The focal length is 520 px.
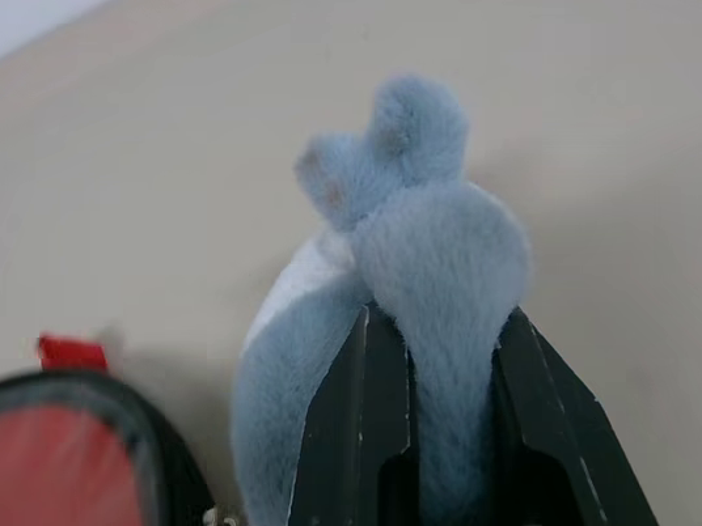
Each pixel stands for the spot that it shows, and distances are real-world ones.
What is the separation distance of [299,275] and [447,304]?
3.7 centimetres

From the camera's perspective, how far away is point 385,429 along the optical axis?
0.197 feet

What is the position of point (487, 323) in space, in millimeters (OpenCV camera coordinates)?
(19, 8, 71)

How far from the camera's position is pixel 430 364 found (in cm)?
6.9

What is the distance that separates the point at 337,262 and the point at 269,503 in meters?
0.042

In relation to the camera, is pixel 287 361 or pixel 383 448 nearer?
pixel 383 448

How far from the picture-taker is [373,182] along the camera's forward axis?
92 mm

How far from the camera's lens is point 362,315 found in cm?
8.5

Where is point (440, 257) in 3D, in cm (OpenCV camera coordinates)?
(1.3, -0.1, 7.4)

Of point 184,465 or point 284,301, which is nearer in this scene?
point 284,301

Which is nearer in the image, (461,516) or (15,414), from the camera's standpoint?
(461,516)

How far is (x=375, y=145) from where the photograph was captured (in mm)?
93

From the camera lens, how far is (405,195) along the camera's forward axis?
0.088 m

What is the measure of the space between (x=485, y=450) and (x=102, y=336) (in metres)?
0.185

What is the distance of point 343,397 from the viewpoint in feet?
0.217

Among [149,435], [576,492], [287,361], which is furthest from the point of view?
[149,435]

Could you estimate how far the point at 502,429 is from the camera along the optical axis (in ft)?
0.209

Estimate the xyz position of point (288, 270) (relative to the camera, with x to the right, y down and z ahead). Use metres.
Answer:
(-0.012, 0.001, 0.105)

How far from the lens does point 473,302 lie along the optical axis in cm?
7.1

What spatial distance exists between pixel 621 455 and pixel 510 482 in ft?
0.044

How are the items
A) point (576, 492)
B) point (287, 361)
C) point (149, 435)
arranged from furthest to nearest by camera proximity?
point (149, 435) > point (287, 361) > point (576, 492)
